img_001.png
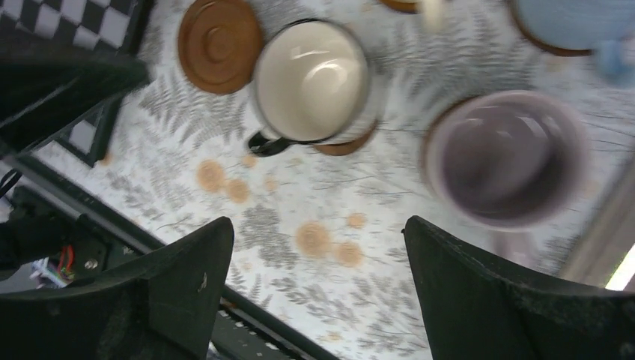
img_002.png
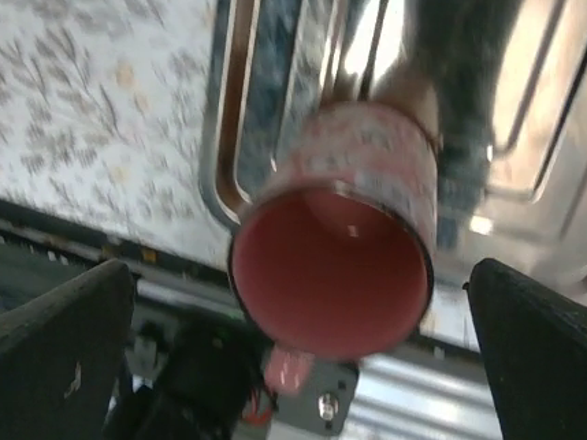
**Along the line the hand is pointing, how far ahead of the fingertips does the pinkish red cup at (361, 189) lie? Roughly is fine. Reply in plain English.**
Along where the gripper points, the separation between its tips and the pinkish red cup at (361, 189) is 64 millimetres.

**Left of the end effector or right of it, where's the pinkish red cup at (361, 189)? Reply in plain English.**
The pinkish red cup at (361, 189) is positioned to the gripper's right.

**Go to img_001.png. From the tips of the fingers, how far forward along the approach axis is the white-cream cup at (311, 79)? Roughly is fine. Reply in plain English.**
Depth-wise, along the approach, the white-cream cup at (311, 79) lies in front of the fingers by 141 millimetres.

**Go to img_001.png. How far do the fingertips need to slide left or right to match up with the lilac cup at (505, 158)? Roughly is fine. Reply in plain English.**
Measured left/right from the fingertips, the lilac cup at (505, 158) sits 162 millimetres right.

